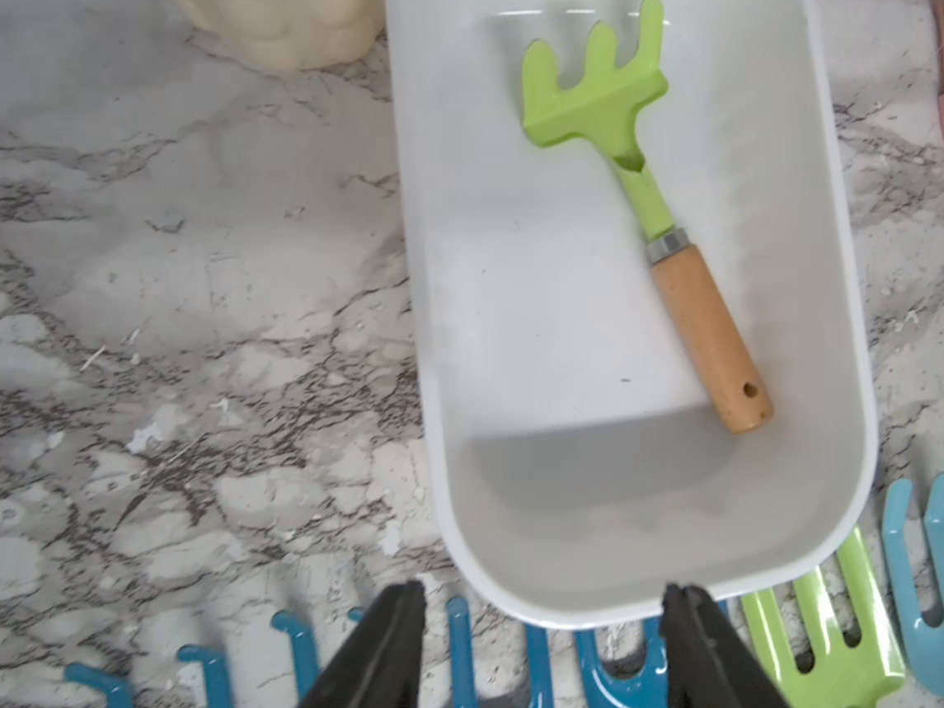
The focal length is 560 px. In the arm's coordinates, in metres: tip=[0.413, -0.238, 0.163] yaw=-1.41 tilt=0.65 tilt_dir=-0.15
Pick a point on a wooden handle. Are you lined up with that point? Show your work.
Wooden handle: at (713, 339)
Where the gripper would land, going straight down: (466, 479)
Offset right in the picture ≈ 0.103 m
Offset up in the picture ≈ 0.054 m
Picture right, in the arm's axes = (cos(yaw), sin(yaw)) = (cos(-1.41), sin(-1.41)) = (0.160, -0.987)
Picture up, in the arm's axes = (-sin(yaw), cos(yaw)) = (0.987, 0.160)
Move = offset right × picture right + offset up × picture up = 0.103 × (0.160, -0.987) + 0.054 × (0.987, 0.160) = (0.070, -0.093) m
Goal = tip + move = (0.413, -0.238) + (0.070, -0.093) = (0.483, -0.331) m
Length of the move = √(0.070² + (-0.093)²) = 0.116 m
Lined up (within 0.02 m)? 0.116 ≥ 0.02, so no
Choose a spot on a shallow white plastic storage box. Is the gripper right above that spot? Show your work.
Shallow white plastic storage box: at (533, 325)
Where the gripper would land, going straight down: (466, 479)
Offset right in the picture ≈ 0.029 m
Offset up in the picture ≈ 0.061 m
Picture right, in the arm's axes = (cos(yaw), sin(yaw)) = (cos(-1.41), sin(-1.41)) = (0.160, -0.987)
Picture up, in the arm's axes = (-sin(yaw), cos(yaw)) = (0.987, 0.160)
Move = offset right × picture right + offset up × picture up = 0.029 × (0.160, -0.987) + 0.061 × (0.987, 0.160) = (0.065, -0.019) m
Goal = tip + move = (0.413, -0.238) + (0.065, -0.019) = (0.478, -0.257) m
Length of the move = √(0.065² + (-0.019)²) = 0.068 m
Lined up (within 0.02 m)? 0.068 ≥ 0.02, so no
